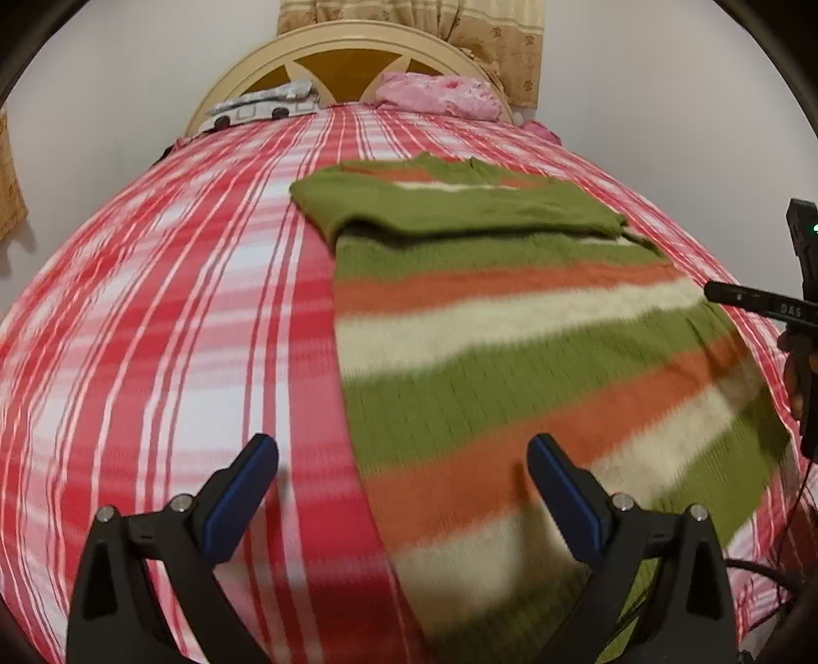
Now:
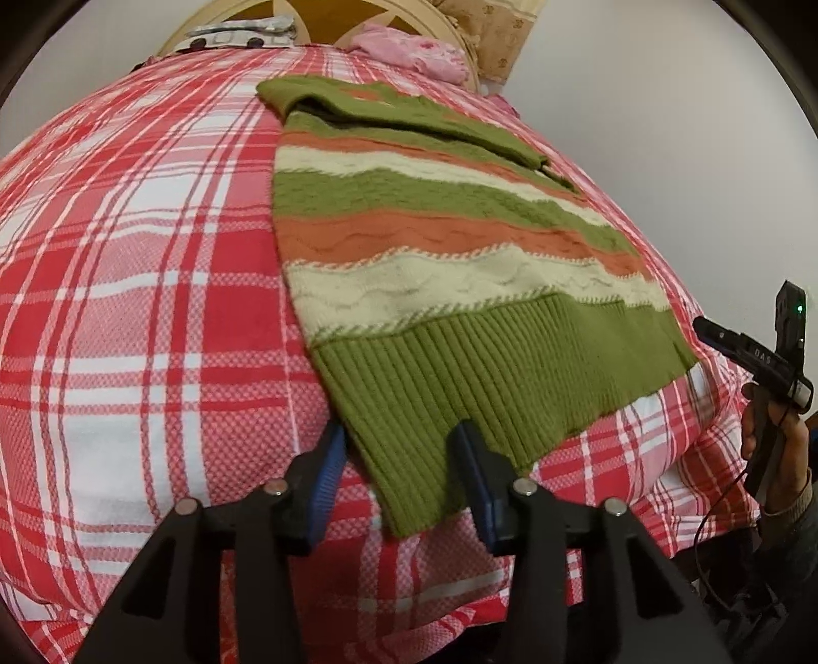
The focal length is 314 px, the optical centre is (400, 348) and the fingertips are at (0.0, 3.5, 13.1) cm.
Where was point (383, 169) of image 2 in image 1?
[476, 348]
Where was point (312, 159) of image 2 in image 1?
[383, 345]
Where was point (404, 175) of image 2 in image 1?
[501, 350]
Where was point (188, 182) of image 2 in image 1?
[238, 401]
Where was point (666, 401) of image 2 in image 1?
[757, 518]
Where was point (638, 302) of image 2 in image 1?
[740, 407]
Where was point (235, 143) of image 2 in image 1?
[280, 305]
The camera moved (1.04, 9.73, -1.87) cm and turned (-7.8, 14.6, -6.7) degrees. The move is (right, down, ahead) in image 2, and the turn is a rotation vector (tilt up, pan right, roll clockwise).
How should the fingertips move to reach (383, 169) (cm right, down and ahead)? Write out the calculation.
In image 1: (476, 348)
Lens distortion: too large to triangulate
Estimated depth ≈ 18.4 cm
Right of the camera ≈ -1.1 cm
Down from the camera ≈ -11.9 cm
From the fingertips = (right, down, depth) - fingertips = (-1.1, -11.9, 18.4) - (0.0, 3.5, 13.1) = (-1.1, -15.4, 5.3) cm
Between the fingers? no
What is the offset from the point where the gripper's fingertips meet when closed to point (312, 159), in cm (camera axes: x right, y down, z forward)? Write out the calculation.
In image 1: (383, 345)
Lens distortion: too large to triangulate
Estimated depth ≈ 17.3 cm
Right of the camera ≈ -5.8 cm
Down from the camera ≈ -12.4 cm
From the fingertips = (right, down, depth) - fingertips = (-5.8, -12.4, 17.3) - (0.0, 3.5, 13.1) = (-5.8, -15.9, 4.2) cm
Between the fingers? no
